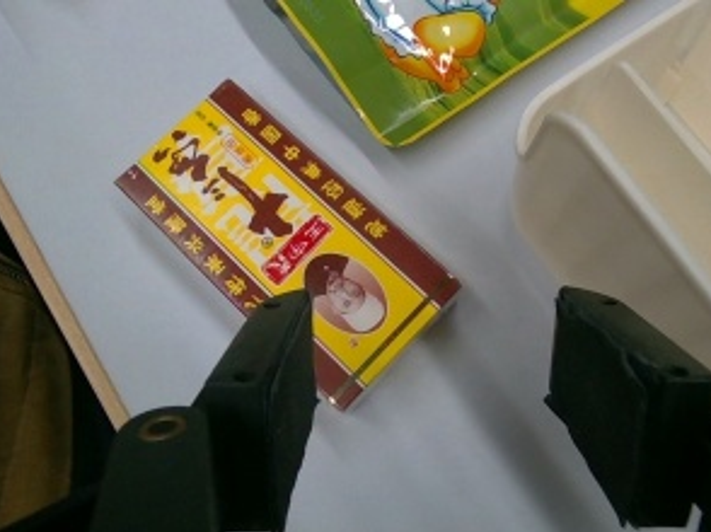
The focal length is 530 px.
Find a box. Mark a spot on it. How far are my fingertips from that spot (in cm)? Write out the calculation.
Where the fingertips would meet: pixel (430, 331), depth ≈ 11.2 cm
Box: pixel (267, 218), depth ≈ 18.6 cm
Forward = object depth - fingertip depth = 18.6 - 11.2 = 7.4 cm
Right of the fingertips ≈ -5.2 cm
Down from the fingertips ≈ -3.4 cm
Total distance = sqrt(forward^2 + right^2 + down^2) = sqrt(7.4^2 + (-5.2)^2 + (-3.4)^2) = 9.7 cm
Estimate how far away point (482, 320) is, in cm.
19.8
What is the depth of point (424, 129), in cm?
20.3
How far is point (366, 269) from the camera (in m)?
0.18
